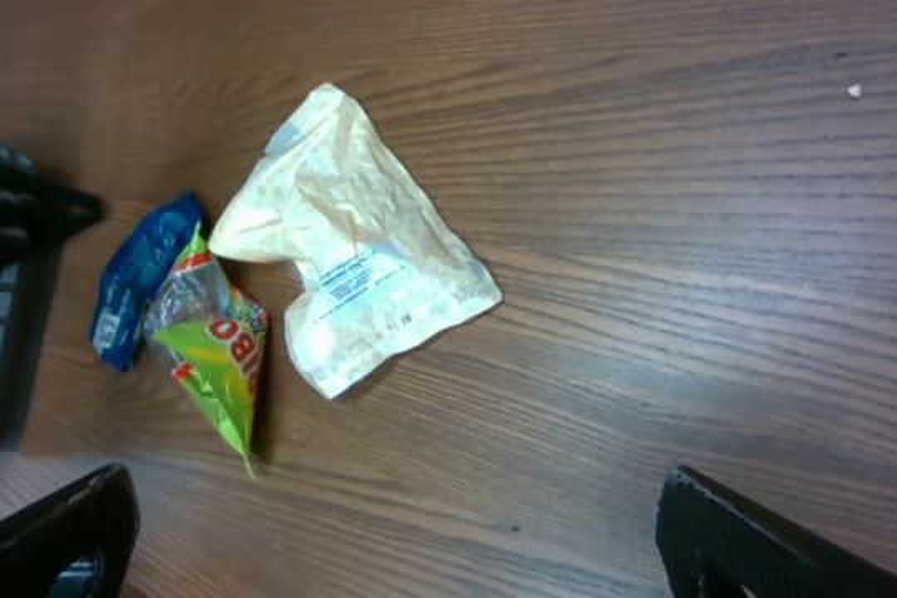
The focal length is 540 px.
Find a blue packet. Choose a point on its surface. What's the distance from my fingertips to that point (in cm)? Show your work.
Where the fingertips would meet: at (392, 494), depth ~ 9.5 cm
Blue packet: at (138, 266), depth ~ 45.4 cm
Forward = object depth - fingertip depth = 45.4 - 9.5 = 35.9 cm
Right of the fingertips ~ -21.5 cm
Down from the fingertips ~ -6.0 cm
Total distance = sqrt(forward**2 + right**2 + down**2) = sqrt(35.9**2 + (-21.5)**2 + (-6.0)**2) = 42.3 cm
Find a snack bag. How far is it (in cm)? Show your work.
Position in the image: (205, 323)
Edges: (182, 385), (266, 318)
Size in the image = sqrt((266 - 182)**2 + (385 - 318)**2) = 107 px
True size ~ 8.1 cm
Depth = focal length * true size / size in the image = 540 * 8.1 / 107 = 40.9 cm
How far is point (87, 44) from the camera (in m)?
0.626
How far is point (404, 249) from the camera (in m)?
0.329
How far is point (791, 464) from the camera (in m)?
0.249
